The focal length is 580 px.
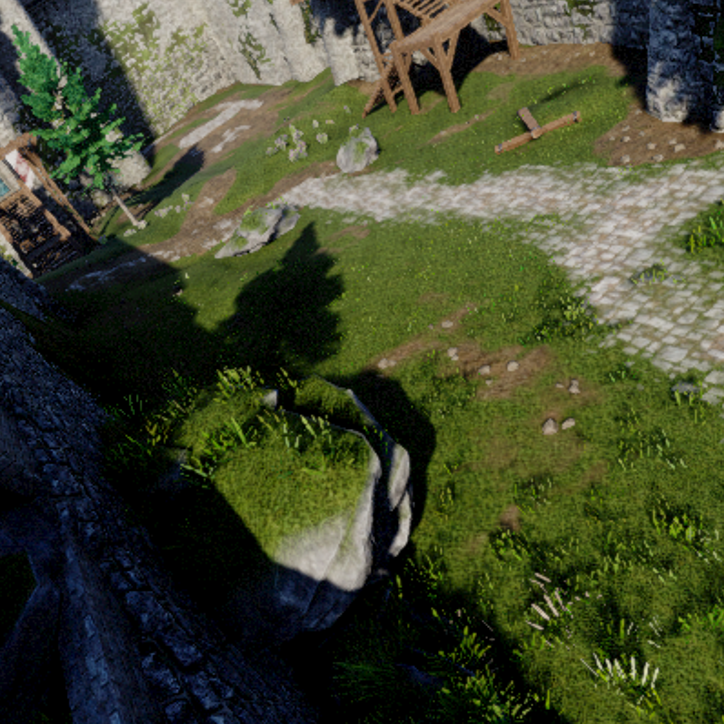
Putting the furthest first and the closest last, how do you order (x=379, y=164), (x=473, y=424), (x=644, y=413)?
1. (x=379, y=164)
2. (x=473, y=424)
3. (x=644, y=413)

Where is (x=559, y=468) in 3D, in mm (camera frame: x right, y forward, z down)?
(3774, 11491, 2139)

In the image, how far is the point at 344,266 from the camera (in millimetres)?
22344

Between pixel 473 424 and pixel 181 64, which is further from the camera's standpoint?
pixel 181 64

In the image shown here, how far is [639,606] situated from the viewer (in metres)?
8.87

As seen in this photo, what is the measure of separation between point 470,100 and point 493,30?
673 centimetres

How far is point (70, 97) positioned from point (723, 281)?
33.4 metres

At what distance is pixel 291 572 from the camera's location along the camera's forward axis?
317 inches

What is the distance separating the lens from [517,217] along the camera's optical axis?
1980 cm

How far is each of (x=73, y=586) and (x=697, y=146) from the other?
19.7m

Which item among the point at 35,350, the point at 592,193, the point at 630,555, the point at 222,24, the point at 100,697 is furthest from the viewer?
the point at 222,24

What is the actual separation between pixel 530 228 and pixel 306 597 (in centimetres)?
1436

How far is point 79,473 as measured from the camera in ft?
30.0

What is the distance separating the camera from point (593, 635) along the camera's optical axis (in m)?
8.74

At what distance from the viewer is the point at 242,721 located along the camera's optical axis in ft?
19.8

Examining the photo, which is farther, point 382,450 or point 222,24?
point 222,24

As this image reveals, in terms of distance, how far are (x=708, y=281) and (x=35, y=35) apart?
4979cm

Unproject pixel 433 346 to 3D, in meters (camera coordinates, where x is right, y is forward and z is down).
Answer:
(1.87, 16.23, -0.29)

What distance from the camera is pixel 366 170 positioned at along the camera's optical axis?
95.7 feet

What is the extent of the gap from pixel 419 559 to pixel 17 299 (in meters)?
18.0

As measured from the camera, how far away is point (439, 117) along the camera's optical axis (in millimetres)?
29722

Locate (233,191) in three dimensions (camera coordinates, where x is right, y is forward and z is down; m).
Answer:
(-7.61, 35.07, -9.58)

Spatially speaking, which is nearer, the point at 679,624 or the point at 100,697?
the point at 100,697
